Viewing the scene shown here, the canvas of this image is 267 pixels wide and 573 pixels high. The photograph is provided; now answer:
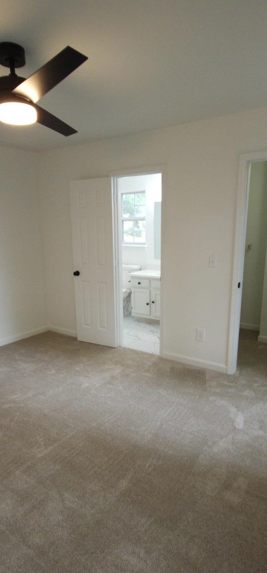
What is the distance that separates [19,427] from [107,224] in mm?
2418

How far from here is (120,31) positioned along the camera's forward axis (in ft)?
5.86

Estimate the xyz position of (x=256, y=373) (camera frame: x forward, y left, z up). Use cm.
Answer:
(337, -128, -92)

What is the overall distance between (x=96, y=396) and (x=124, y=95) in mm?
2455

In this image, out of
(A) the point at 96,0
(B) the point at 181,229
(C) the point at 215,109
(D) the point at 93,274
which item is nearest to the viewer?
(A) the point at 96,0

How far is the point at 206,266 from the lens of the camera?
11.2ft

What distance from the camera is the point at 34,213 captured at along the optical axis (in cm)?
466

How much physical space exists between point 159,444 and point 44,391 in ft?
4.24

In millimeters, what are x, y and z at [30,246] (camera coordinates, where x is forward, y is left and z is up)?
(4641, 1447, 532)

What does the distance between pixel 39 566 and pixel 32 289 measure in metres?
3.68

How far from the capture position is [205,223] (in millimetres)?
3348

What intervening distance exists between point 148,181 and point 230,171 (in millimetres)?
2456

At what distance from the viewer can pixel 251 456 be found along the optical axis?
2122mm

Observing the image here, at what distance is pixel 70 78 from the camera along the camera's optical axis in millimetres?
2243

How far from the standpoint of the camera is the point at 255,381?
319 centimetres

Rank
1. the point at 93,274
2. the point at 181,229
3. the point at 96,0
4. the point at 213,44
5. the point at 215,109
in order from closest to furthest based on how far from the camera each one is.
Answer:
the point at 96,0, the point at 213,44, the point at 215,109, the point at 181,229, the point at 93,274

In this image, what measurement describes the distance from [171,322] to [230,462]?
5.90 feet

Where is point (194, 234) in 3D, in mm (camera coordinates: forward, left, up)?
(3422, -621, 511)

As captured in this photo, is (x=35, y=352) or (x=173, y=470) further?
(x=35, y=352)

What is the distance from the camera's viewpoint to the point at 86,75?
2216 mm

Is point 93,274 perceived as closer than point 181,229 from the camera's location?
No

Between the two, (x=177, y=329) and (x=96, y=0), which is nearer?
(x=96, y=0)

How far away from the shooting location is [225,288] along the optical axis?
332 centimetres
